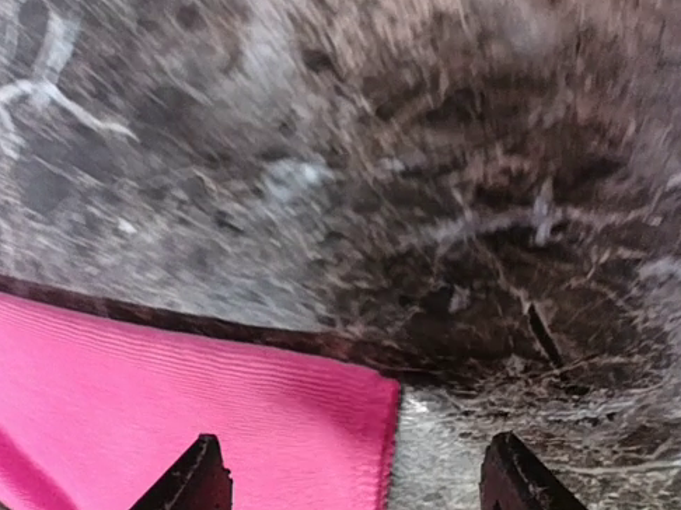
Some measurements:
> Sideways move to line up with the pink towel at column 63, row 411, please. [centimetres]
left by 11.4
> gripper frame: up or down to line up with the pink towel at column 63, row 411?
down
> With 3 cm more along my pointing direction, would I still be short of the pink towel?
yes
